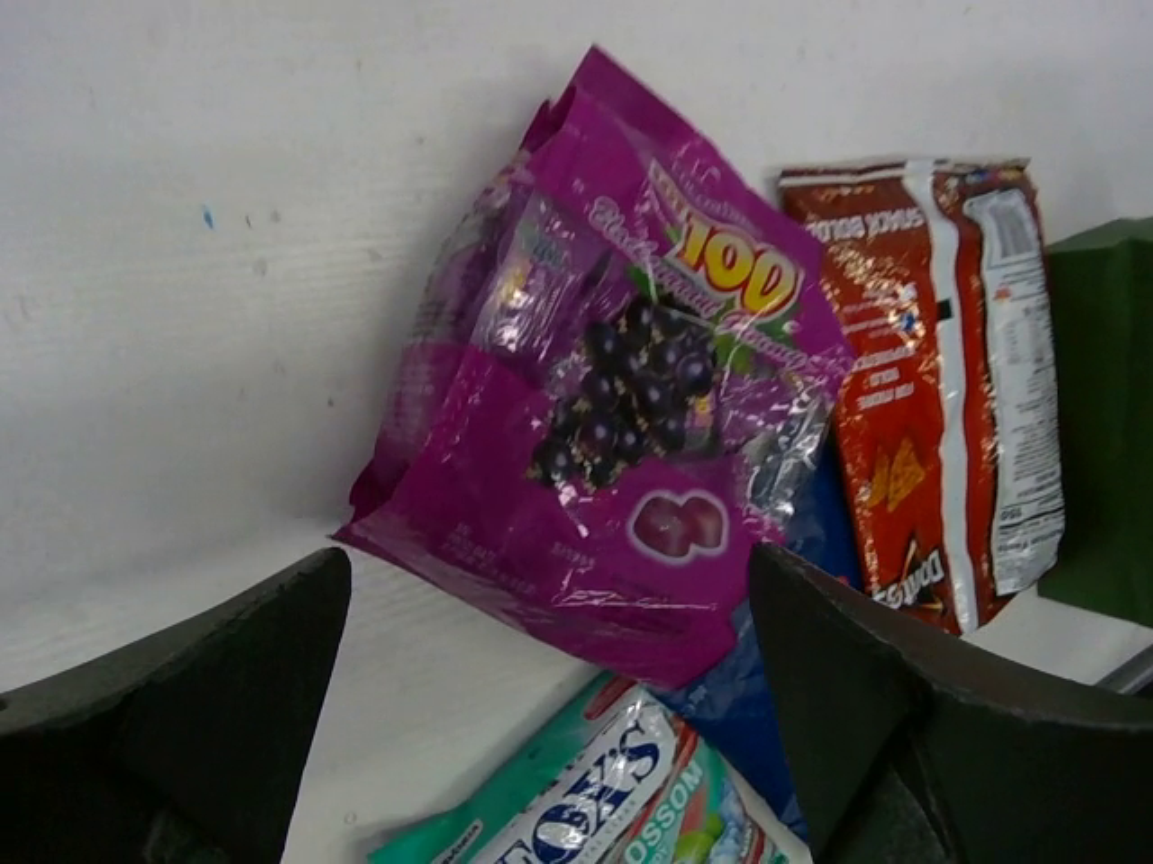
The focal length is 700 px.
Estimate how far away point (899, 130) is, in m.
0.325
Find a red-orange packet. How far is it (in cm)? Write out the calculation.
Pixel: (934, 270)
Edge pixels: (903, 160), (970, 629)
Span in pixels = √((970 − 903)² + (629 − 160)²) = 474 px
Real span ≈ 22.5 cm
Depth = focal length × real span ÷ span in pixels = 700 × 22.5 ÷ 474 = 33.2 cm
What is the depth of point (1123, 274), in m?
0.339
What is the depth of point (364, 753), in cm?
23.6
